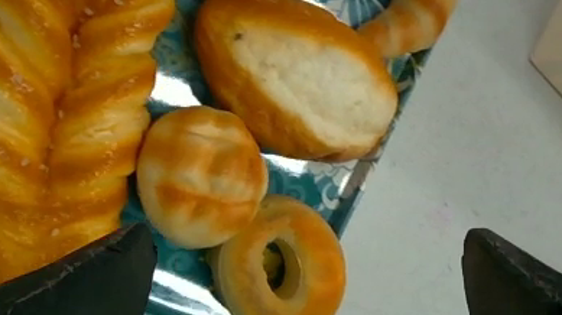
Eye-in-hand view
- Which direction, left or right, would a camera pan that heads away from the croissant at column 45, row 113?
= right
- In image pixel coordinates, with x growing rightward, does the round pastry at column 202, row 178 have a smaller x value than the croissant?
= no
